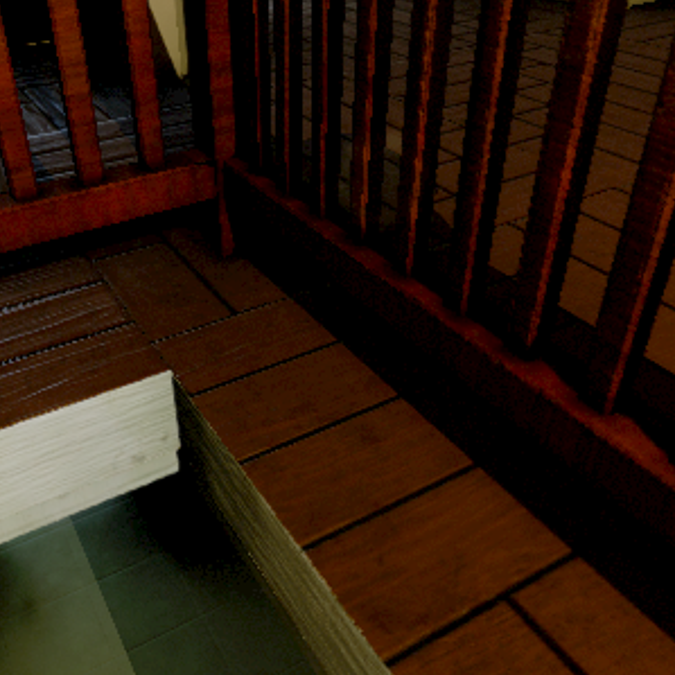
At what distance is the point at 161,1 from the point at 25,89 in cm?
49

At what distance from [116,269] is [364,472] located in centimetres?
61

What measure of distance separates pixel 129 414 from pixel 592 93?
0.70m

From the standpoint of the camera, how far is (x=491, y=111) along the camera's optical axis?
67cm

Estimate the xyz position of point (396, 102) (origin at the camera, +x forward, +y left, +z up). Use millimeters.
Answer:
(1951, -146, 636)

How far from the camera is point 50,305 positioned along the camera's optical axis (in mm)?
1116

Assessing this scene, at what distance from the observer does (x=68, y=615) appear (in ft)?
13.0

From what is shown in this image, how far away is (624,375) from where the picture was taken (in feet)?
2.17

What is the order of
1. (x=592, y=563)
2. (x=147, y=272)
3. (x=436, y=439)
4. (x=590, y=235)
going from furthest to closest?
(x=590, y=235)
(x=147, y=272)
(x=436, y=439)
(x=592, y=563)

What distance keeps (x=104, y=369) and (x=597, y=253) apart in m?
0.85

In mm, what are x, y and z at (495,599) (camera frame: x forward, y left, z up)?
(735, -146, -250)

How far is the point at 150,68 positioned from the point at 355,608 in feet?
2.60

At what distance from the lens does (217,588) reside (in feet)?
13.7

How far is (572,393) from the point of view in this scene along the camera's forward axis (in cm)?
71

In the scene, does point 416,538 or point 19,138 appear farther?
point 19,138

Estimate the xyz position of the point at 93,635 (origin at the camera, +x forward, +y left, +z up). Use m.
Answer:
(3.88, 1.35, -1.62)

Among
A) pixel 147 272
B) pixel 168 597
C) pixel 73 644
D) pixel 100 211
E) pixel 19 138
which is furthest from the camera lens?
pixel 168 597

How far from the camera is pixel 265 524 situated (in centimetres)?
84

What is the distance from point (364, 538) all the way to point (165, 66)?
68.9 inches

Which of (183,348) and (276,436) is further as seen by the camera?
(183,348)

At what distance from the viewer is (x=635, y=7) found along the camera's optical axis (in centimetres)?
288

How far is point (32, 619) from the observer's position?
155 inches

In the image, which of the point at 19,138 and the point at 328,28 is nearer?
the point at 328,28
